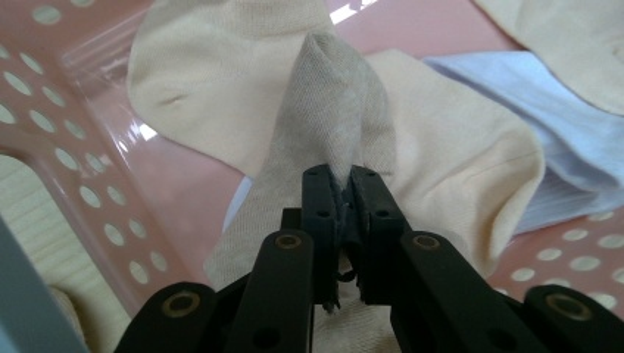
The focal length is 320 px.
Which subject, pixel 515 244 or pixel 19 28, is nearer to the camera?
pixel 19 28

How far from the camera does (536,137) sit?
5.04 inches

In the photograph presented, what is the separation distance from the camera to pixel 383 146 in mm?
117

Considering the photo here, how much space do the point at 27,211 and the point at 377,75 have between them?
0.539 feet

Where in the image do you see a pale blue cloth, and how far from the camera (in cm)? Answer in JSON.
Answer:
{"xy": [545, 125], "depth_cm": 12.9}

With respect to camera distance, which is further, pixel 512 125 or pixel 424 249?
pixel 512 125

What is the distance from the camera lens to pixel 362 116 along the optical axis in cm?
10.3

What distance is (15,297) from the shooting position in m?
0.065

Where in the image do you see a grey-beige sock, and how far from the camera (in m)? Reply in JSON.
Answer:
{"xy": [334, 103], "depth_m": 0.095}

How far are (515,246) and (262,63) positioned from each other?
147 millimetres

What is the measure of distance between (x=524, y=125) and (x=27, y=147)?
6.85 inches

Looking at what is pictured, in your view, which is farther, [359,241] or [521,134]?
[521,134]

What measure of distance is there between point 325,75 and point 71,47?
0.120m

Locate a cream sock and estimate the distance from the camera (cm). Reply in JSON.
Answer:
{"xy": [470, 161], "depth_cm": 13.2}

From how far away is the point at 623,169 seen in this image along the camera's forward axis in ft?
0.401

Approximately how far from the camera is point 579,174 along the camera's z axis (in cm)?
13.2

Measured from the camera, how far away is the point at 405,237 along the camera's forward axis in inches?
2.91

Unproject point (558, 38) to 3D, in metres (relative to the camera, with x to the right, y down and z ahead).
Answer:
(0.124, -0.070, 0.160)

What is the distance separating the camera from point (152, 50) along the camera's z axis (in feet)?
0.449

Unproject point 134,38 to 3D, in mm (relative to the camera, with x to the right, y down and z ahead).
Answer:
(-75, -58, 134)
